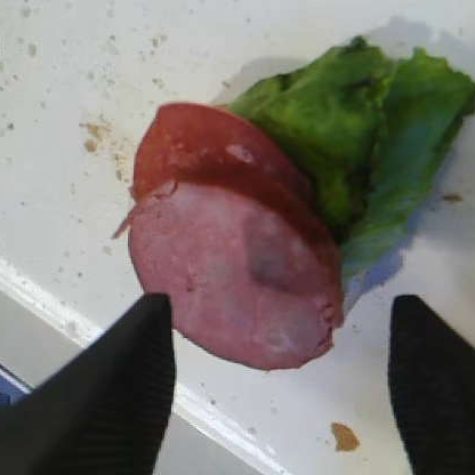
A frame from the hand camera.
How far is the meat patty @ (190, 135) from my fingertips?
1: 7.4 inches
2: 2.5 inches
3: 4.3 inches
2
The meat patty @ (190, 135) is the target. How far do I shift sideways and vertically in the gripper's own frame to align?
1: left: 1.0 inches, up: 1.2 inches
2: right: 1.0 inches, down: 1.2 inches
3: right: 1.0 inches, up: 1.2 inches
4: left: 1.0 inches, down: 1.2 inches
1
